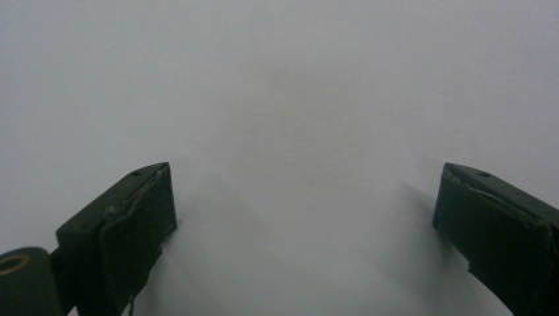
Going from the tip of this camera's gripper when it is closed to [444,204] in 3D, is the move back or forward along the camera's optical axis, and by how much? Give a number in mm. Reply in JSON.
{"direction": "back", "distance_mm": 32}

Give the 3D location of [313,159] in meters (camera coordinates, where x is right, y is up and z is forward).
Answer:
(0.013, -0.001, 0.112)

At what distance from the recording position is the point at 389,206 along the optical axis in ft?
0.339

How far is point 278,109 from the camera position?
122 millimetres

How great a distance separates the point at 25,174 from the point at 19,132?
2.2 centimetres

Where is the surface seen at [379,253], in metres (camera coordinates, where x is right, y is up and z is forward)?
(0.034, -0.032, 0.096)

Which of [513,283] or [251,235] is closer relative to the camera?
[513,283]

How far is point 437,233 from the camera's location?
0.100 meters

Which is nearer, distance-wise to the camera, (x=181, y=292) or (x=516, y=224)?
(x=516, y=224)

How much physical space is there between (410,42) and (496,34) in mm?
45

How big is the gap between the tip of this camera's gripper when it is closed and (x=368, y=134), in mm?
32

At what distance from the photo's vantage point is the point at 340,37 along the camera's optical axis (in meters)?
0.143

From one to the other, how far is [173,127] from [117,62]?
49 millimetres

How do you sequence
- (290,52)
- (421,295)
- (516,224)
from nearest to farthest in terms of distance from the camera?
1. (516,224)
2. (421,295)
3. (290,52)

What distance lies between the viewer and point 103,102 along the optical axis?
0.124 meters

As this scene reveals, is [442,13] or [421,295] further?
[442,13]

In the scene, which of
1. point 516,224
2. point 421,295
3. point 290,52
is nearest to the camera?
point 516,224

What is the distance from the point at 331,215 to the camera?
0.102m

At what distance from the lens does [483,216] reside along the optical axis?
0.220 ft

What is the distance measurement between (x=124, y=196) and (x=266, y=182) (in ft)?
0.171

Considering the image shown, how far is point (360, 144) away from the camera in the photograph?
4.52 inches

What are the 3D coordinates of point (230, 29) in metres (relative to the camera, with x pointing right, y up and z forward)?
(-0.025, 0.065, 0.146)

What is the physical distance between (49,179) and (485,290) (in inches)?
6.22

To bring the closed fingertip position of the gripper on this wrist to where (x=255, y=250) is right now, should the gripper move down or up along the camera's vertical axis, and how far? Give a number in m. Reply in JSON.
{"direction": "down", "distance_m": 0.025}

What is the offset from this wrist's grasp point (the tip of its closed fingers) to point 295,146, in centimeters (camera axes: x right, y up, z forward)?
(-0.2, 1.1, 0.2)

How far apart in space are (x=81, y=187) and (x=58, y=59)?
2.84 inches

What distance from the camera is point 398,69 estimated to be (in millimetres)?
133
